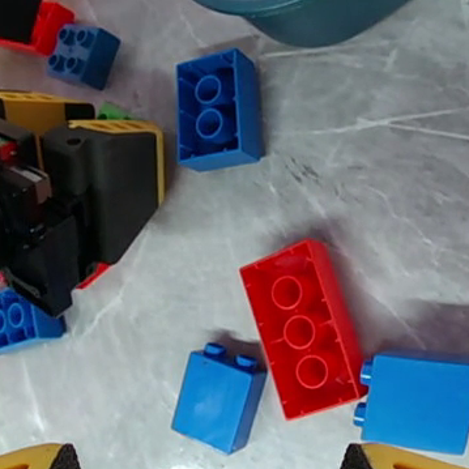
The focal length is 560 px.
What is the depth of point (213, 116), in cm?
24.4
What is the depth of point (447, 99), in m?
0.21
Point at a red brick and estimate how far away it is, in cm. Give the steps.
Pixel: (301, 328)
Edges: (261, 342), (349, 314)
Apparent size = sqrt((349 - 261)^2 + (342 - 314)^2) = 92 px
Real size ≈ 3.6 cm
Depth = focal length * real size / apparent size = 560 * 3.6 / 92 = 21.9 cm
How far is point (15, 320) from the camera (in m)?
0.28
